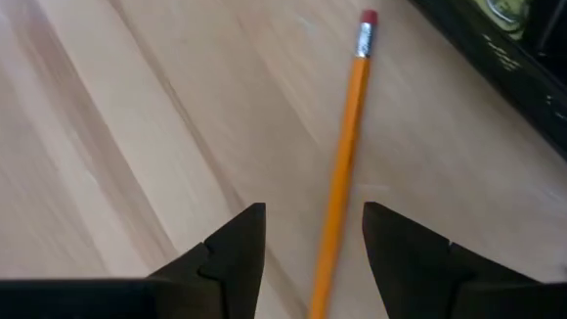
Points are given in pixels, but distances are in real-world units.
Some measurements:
Please compute the straight-line distance between the spot at (283, 50) and the spot at (282, 160). Around 51 millimetres
Please compute the straight-line distance between the spot at (540, 43) and the spot at (205, 109). Around 134 millimetres
Please compute the straight-line distance between the spot at (498, 312) and the spot at (379, 47). Around 113 millimetres
What depth does the camera see the spot at (283, 50) at? Around 146 millimetres
How much farther off is the spot at (379, 47) than the spot at (498, 312)? Around 88 millimetres
What's the distance to the spot at (351, 198) from the camera position? Around 141 millimetres
How far is the spot at (282, 160) from where the picture was taken? Around 149 millimetres
I want to know how far the spot at (540, 43) is from the camera. Around 101 millimetres
